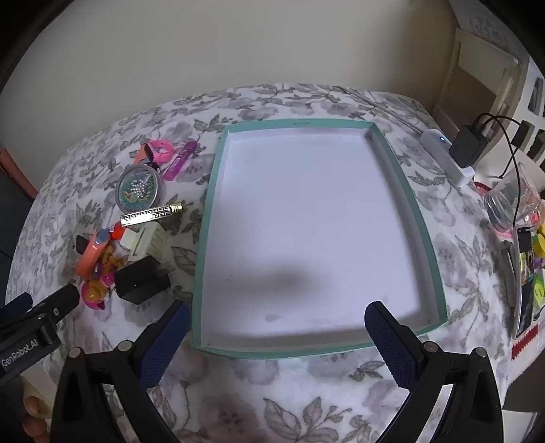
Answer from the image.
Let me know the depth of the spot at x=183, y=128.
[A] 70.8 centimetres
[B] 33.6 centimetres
[B]
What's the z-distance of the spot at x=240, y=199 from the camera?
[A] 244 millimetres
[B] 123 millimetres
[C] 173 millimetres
[A]
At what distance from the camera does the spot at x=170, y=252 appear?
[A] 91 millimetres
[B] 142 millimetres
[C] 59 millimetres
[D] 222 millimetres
[D]
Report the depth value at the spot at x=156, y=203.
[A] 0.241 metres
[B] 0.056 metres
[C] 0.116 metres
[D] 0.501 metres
[A]
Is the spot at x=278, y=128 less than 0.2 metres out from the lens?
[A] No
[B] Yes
[A]
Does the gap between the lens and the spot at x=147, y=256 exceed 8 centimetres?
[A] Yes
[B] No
[A]
